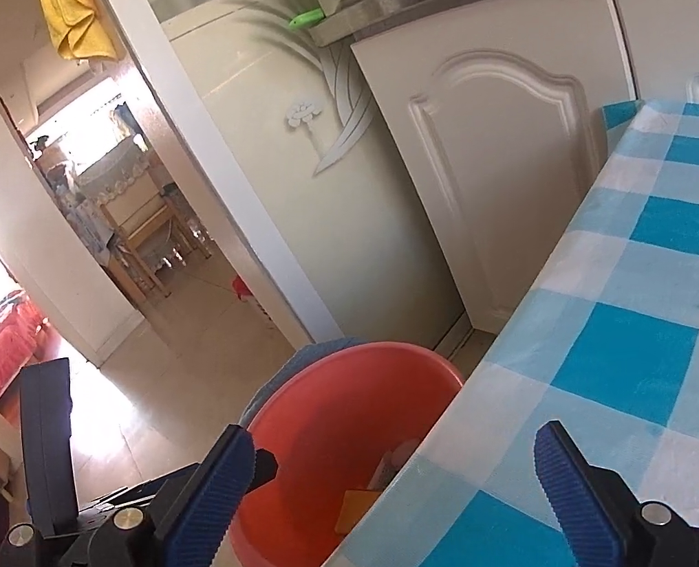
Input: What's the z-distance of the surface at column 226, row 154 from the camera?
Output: 57.1 cm
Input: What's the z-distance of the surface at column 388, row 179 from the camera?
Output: 79.4 cm
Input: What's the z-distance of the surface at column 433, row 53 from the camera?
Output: 50.4 cm
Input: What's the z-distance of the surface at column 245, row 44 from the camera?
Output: 58.6 cm
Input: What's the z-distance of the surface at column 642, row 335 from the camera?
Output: 15.9 cm
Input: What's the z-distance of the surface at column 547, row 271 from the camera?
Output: 22.3 cm
